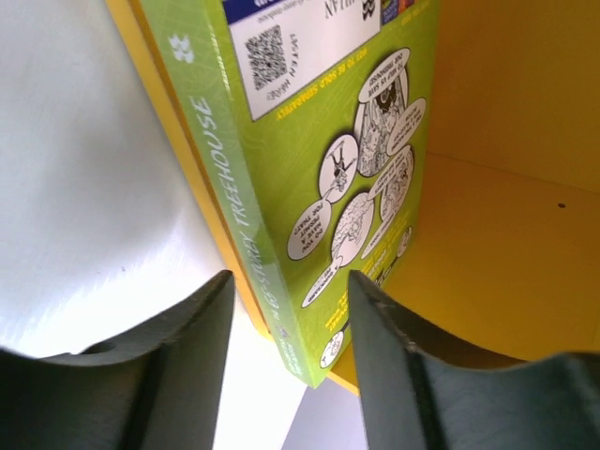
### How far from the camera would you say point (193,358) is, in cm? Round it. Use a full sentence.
The depth of point (193,358) is 9 cm.

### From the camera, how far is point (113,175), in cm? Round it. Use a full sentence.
From the lens, point (113,175) is about 14 cm away.

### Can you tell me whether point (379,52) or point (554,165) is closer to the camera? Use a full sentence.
In the comparison between point (379,52) and point (554,165), the closer to the camera is point (379,52).

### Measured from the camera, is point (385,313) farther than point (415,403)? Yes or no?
Yes

